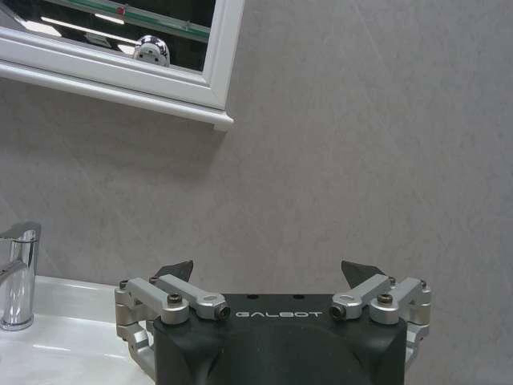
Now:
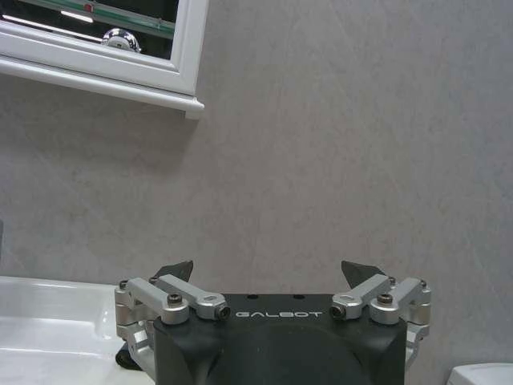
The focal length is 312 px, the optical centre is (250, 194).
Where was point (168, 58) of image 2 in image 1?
[200, 69]
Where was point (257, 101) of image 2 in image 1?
[285, 114]
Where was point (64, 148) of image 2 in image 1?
[98, 157]
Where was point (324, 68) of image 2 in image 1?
[353, 82]
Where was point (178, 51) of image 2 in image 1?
[210, 65]
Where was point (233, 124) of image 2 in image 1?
[260, 136]
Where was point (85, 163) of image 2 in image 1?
[117, 171]
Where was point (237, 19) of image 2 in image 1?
[268, 33]
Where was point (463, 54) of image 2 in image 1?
[501, 68]
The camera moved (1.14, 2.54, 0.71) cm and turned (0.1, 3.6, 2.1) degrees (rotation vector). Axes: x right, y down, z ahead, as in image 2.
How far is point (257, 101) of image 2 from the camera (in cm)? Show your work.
Match in image 1: (285, 114)
Lens distortion: small
With the camera's turn undone = (285, 114) rotated by (-0.1, -3.6, -2.1) degrees = (262, 114)
Parallax in y = 114 - 101 = 13 px
Pixels from centre = 114 - 194 = -80 px
Depth = (focal length * move down - pixels from centre * move ahead) / parallax = (312 * 2.54 - (-80) * 0.71) / 13 = (792.48 - (-56.8)) / 13 = 849.28 / 13 = 65.3 cm
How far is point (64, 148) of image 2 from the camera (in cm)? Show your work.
Match in image 1: (98, 157)
Lens distortion: small
With the camera's turn undone = (98, 157) rotated by (-0.1, -3.6, -2.1) degrees = (72, 162)
Parallax in y = 162 - 148 = 14 px
Pixels from centre = 162 - 194 = -32 px
Depth = (focal length * move down - pixels from centre * move ahead) / parallax = (312 * 2.54 - (-32) * 0.71) / 14 = (792.48 - (-22.72)) / 14 = 815.2 / 14 = 58.2 cm
